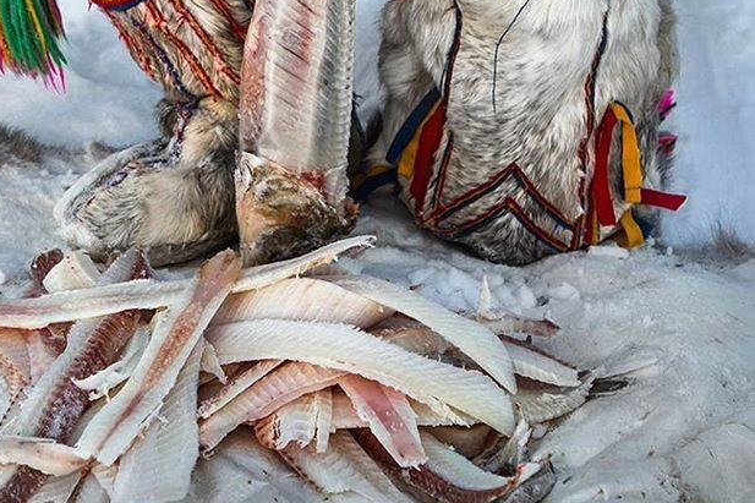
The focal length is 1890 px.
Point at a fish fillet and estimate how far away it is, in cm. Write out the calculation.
Pixel: (367, 364)
Edges: (211, 329), (509, 403)
Span in the image = √((509 − 211)² + (403 − 329)²) = 307 px
True span ≈ 20.9 cm
Distance = focal length × true span ÷ span in the image = 1890 × 20.9 ÷ 307 = 128.7 cm
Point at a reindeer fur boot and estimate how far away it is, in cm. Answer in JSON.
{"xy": [526, 93], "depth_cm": 154.4}
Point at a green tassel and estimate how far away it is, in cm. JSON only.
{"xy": [21, 1], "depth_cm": 163.0}
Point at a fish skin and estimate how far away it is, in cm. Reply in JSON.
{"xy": [130, 294], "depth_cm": 134.0}
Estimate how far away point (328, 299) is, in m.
1.331
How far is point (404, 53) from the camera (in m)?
1.648
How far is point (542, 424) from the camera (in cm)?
132.0
